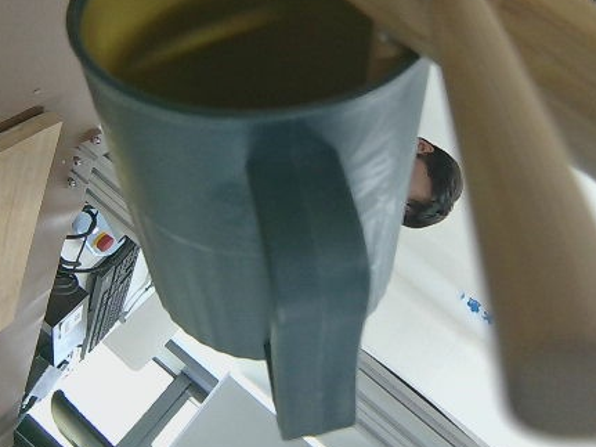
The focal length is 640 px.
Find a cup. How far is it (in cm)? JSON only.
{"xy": [262, 151], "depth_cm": 10.8}
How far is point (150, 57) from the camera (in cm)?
15.7
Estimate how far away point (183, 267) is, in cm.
13.5
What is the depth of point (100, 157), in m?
0.597
